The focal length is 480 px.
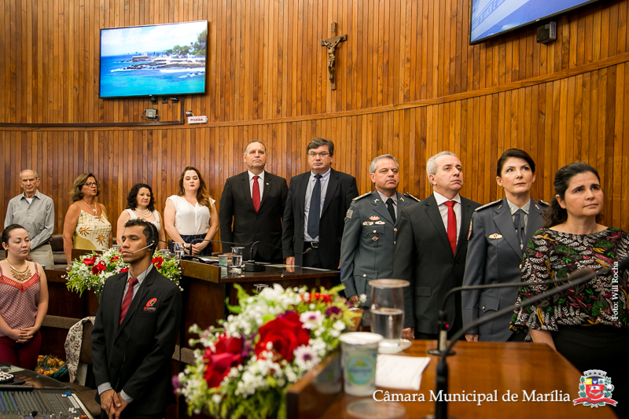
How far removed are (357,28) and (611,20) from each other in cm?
271

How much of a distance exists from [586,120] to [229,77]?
14.6ft

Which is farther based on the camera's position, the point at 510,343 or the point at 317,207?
the point at 317,207

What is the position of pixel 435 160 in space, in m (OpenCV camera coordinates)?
(0.70, -0.28, 2.80)

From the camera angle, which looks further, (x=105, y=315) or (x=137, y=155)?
(x=137, y=155)

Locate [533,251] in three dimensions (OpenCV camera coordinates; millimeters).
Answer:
(898, 174, 1987)

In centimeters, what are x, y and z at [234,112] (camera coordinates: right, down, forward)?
(-106, -130, 645)

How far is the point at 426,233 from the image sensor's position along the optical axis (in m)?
2.64

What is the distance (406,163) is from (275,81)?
7.14 ft

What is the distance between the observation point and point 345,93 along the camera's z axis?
18.2ft

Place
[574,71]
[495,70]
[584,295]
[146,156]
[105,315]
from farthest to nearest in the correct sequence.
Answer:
[146,156] → [495,70] → [574,71] → [105,315] → [584,295]

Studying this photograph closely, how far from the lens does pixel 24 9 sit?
7.23 m

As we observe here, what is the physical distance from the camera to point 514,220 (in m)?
2.45

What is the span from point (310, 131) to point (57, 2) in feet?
14.9

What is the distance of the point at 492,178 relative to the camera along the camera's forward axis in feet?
13.9

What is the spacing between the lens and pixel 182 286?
136 inches

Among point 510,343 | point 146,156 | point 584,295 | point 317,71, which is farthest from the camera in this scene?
point 146,156

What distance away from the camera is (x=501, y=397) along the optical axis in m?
1.07

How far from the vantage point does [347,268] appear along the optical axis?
317 cm

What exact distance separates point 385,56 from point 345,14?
79cm

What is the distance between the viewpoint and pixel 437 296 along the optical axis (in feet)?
8.43

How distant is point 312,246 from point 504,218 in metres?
1.87

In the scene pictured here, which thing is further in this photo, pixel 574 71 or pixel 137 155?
pixel 137 155
